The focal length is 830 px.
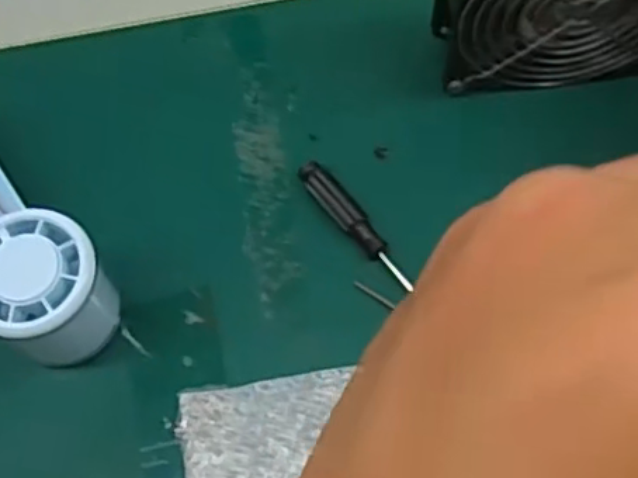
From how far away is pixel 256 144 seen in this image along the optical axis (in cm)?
43.2

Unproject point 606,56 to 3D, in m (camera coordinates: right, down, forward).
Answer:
(0.143, -0.090, 0.421)

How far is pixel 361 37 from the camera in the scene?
0.457 metres

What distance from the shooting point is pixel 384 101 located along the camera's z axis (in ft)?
1.452

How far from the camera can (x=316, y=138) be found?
432mm

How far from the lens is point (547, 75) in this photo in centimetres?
42.7

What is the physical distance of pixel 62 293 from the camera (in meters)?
0.347

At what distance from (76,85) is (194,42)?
68mm

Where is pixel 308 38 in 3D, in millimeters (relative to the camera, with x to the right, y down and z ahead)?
(-6, -108, 460)

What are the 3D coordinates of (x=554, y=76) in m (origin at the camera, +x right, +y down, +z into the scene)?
(0.119, -0.082, 0.429)

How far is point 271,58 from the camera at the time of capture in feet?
1.500

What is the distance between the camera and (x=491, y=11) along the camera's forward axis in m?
0.385

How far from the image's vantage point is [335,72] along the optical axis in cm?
45.2
